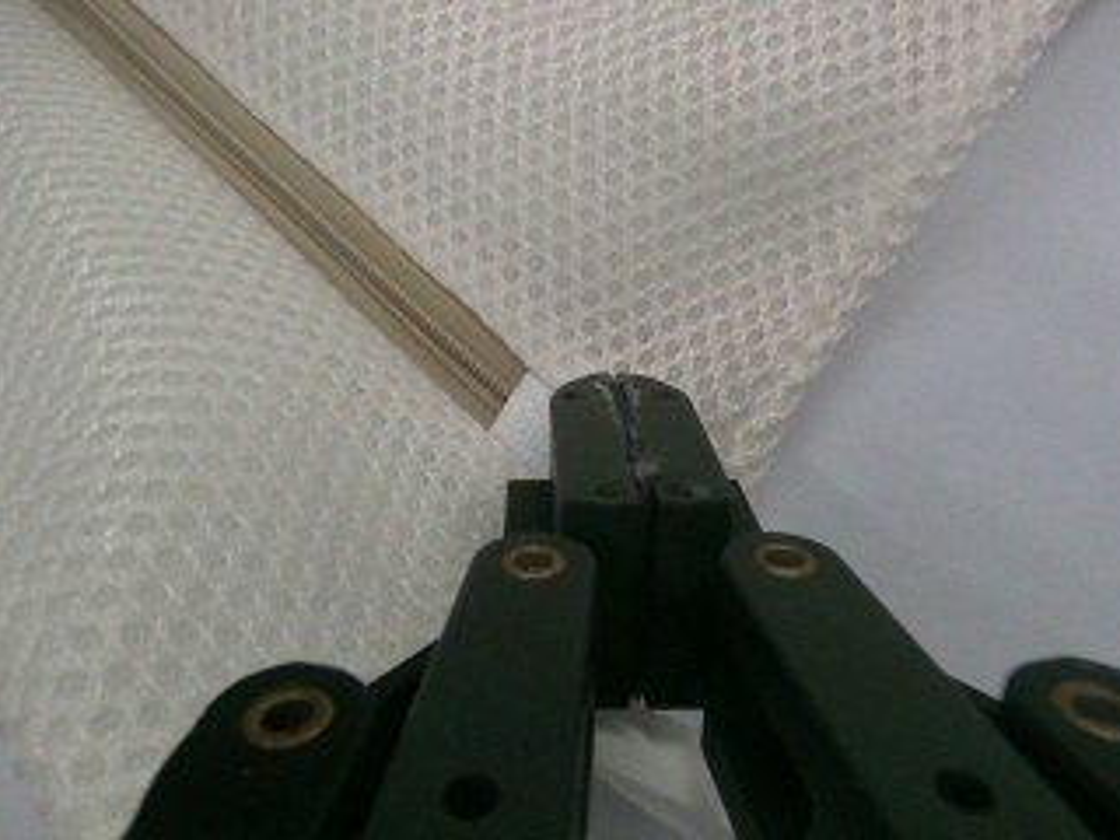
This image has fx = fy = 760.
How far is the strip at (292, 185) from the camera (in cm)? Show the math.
Actual size: about 1.1 cm
Endpoints: (265, 215), (310, 166)
Size in the image = sqrt((310 - 265)^2 + (215 - 166)^2) = 67 px
Distance from the camera = focal length * actual size / size in the image = 760 * 1.1 / 67 = 12.5 cm
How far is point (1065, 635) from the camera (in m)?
0.102
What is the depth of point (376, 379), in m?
0.104
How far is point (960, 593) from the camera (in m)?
0.105
